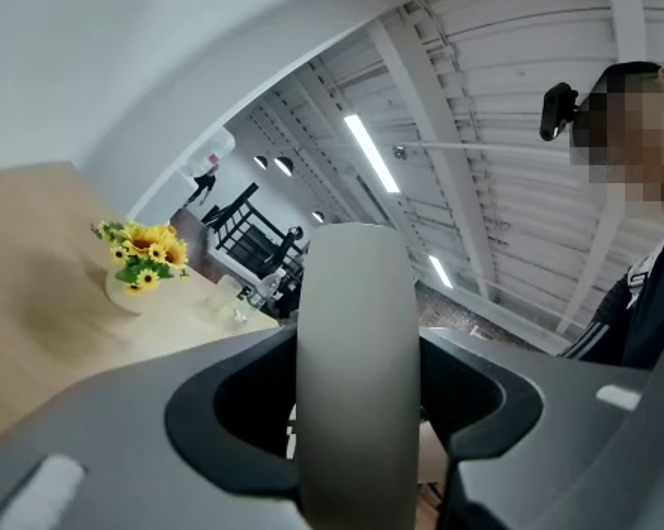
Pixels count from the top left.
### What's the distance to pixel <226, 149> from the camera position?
1.58 m

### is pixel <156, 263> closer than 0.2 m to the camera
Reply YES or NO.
NO

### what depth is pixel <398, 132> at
2.58 m

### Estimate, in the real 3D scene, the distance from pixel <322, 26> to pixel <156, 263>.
1.36 m

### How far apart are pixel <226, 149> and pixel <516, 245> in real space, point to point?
3.68 m

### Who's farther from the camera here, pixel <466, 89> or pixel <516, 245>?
pixel <516, 245>

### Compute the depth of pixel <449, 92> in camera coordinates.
1.56 m

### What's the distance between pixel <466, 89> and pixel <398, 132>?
1.23 m

